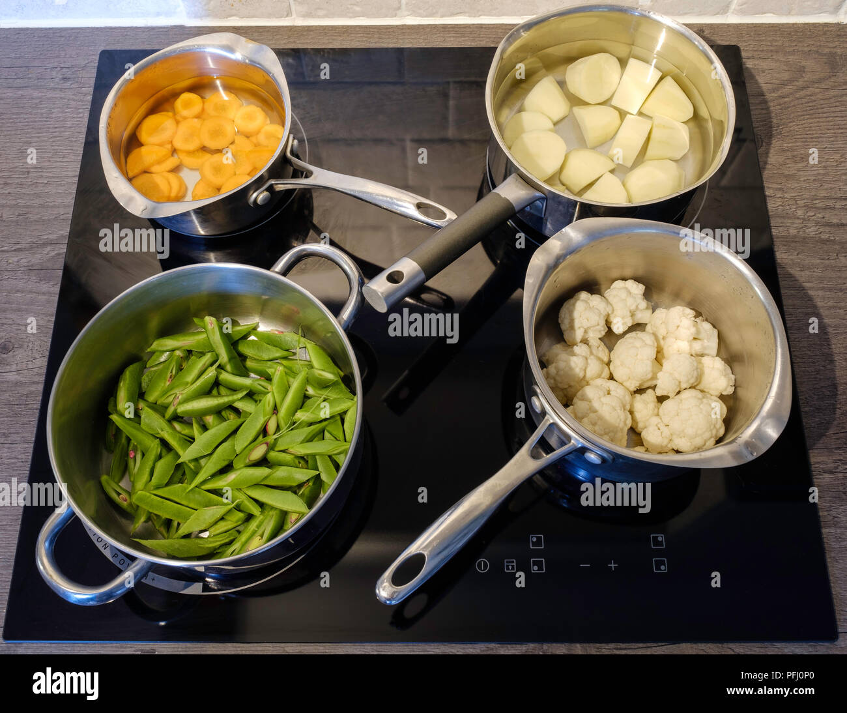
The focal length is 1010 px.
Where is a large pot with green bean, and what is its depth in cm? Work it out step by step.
Location: (204, 422)
Opposite edges: (54, 590), (352, 262)
Span in pixels = sqrt((352 - 54)^2 + (590 - 262)^2) = 443 px
True span ≈ 32.3 cm
Distance = focal length * true span / span in pixels = 1010 * 32.3 / 443 = 73.6 cm
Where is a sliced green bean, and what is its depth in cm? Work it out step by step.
Location: (189, 545)
Opposite edges: (135, 541), (234, 538)
Span in pixels = sqrt((234 - 135)^2 + (541 - 538)^2) = 99 px
True span ≈ 6.8 cm
Distance = focal length * true span / span in pixels = 1010 * 6.8 / 99 = 69.4 cm
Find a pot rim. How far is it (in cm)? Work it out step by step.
Location: (279, 534)
Opposite edges: (109, 542), (302, 288)
Span in pixels = sqrt((302 - 109)^2 + (542 - 288)^2) = 319 px
True span ≈ 20.9 cm
Distance = focal length * true span / span in pixels = 1010 * 20.9 / 319 = 66.2 cm
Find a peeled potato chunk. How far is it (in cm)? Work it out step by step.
Location: (653, 180)
Opposite edges: (624, 187), (682, 173)
Span in pixels = sqrt((682 - 624)^2 + (187 - 173)^2) = 60 px
True span ≈ 4.7 cm
Distance = focal length * true span / span in pixels = 1010 * 4.7 / 60 = 79.1 cm
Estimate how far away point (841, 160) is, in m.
0.874
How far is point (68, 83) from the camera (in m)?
0.924
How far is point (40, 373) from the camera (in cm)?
81.3
